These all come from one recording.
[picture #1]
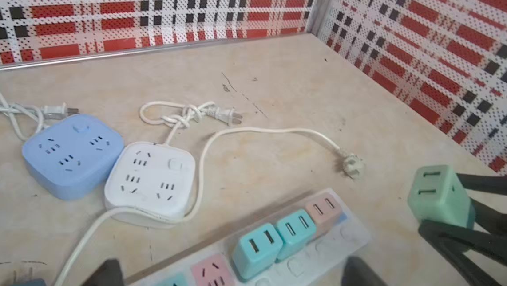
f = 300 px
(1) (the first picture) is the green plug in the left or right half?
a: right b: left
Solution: a
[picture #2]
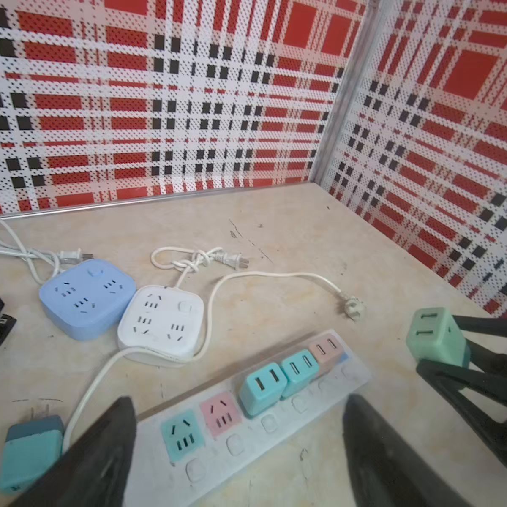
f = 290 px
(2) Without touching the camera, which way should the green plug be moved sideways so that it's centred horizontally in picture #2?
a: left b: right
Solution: a
